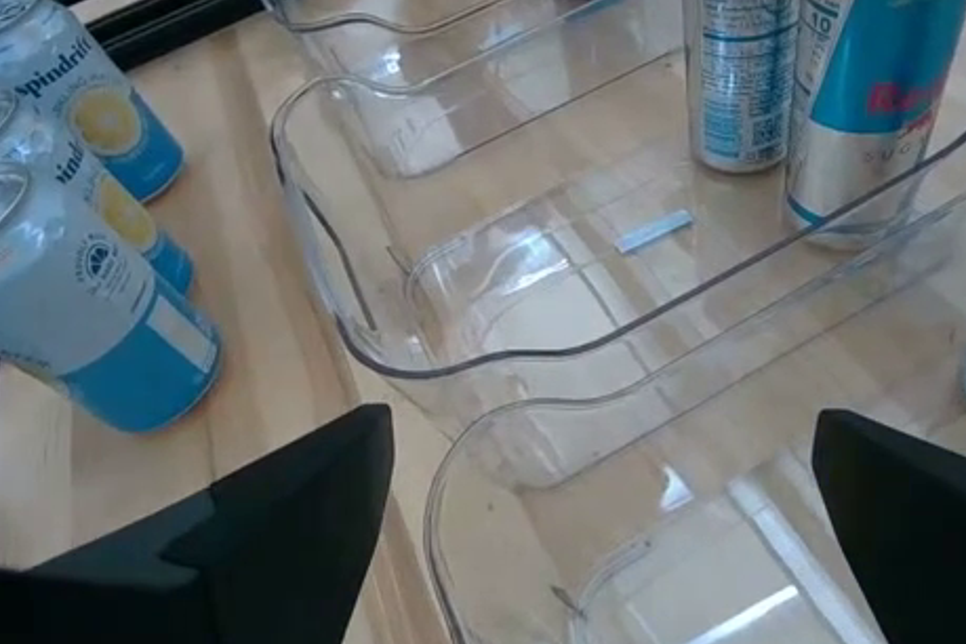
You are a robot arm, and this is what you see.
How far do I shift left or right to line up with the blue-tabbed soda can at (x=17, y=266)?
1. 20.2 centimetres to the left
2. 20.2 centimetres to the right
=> 1
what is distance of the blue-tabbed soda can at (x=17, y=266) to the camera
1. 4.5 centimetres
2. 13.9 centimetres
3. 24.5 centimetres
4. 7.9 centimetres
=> 3
